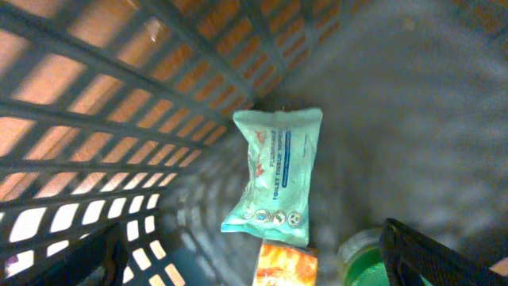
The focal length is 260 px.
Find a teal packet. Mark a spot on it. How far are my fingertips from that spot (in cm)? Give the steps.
Where the fingertips would meet: at (252, 235), depth: about 9.5 cm
Teal packet: at (268, 214), depth: about 22.1 cm
Ahead = object depth - fingertip depth = 22.1 - 9.5 = 12.6 cm
Right of the fingertips: about 1.3 cm
Down from the fingertips: about 2.7 cm
Distance = sqrt(ahead^2 + right^2 + down^2) = sqrt(12.6^2 + 1.3^2 + 2.7^2) = 13.0 cm
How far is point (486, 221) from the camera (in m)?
0.217
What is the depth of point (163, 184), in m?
0.265
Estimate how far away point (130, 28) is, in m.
0.115
